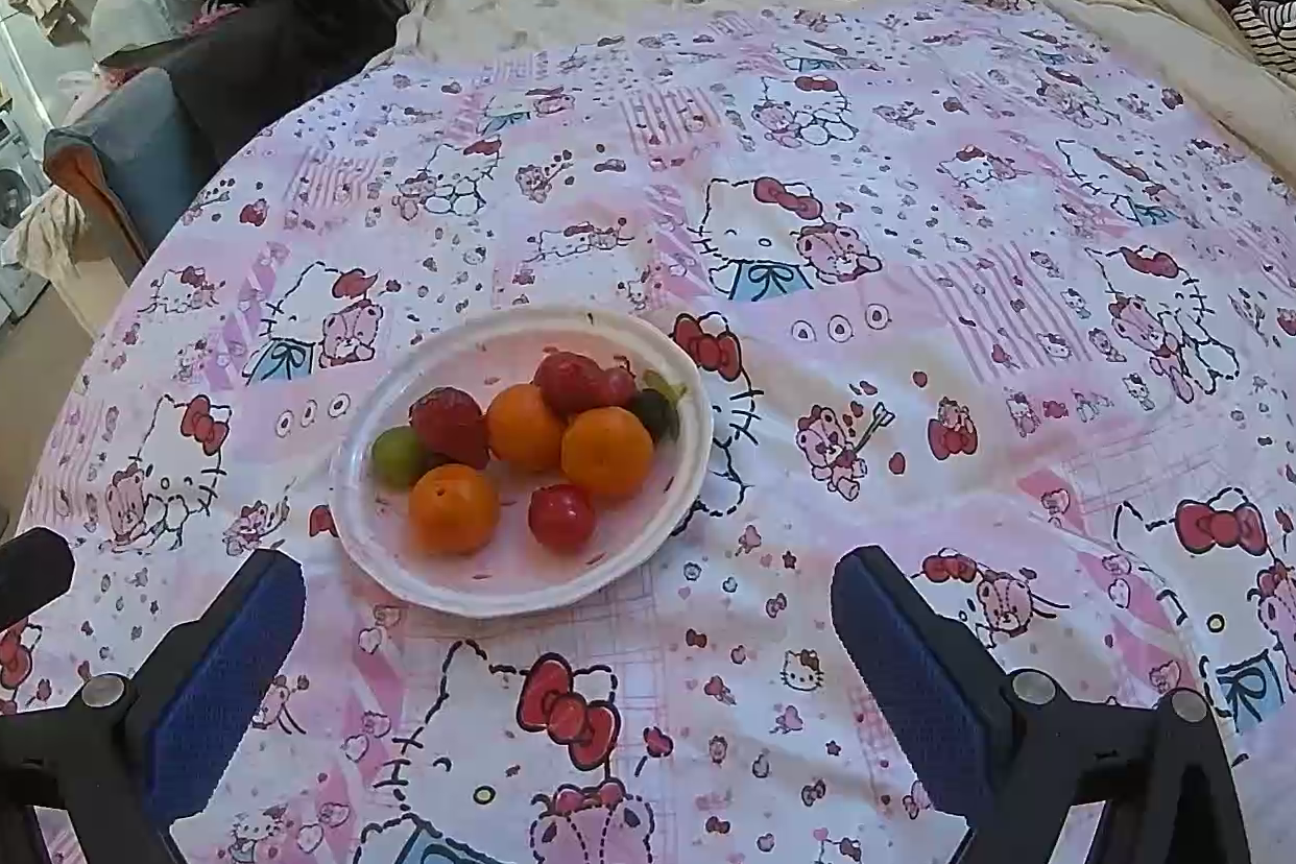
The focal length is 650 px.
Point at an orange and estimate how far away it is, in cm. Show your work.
Location: (606, 447)
Opposite edges: (599, 496), (614, 407)
Apparent size = sqrt((614 - 599)^2 + (496 - 407)^2) = 90 px
True size: about 4.2 cm
Distance = focal length * true size / apparent size = 650 * 4.2 / 90 = 30.3 cm
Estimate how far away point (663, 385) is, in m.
0.339
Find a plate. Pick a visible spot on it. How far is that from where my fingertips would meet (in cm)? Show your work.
Where the fingertips would meet: pixel (571, 547), depth: about 12.9 cm
Plate: pixel (490, 352), depth: about 39.0 cm
Ahead = object depth - fingertip depth = 39.0 - 12.9 = 26.1 cm
Right of the fingertips: about -4.7 cm
Down from the fingertips: about -4.7 cm
Straight-line distance = sqrt(ahead^2 + right^2 + down^2) = sqrt(26.1^2 + (-4.7)^2 + (-4.7)^2) = 26.9 cm
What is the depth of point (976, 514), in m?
0.242
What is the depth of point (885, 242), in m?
0.367
